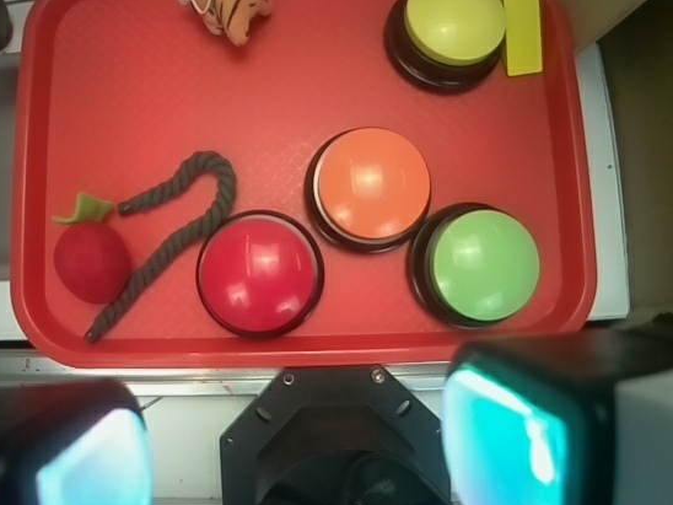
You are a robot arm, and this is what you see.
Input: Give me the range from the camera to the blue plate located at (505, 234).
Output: I don't see a blue plate.
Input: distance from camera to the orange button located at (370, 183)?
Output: 25.9 cm.
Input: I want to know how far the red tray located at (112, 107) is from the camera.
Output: 27.7 cm.
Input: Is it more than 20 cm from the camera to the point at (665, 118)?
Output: Yes.
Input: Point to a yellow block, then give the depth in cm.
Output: (522, 27), 30.8 cm
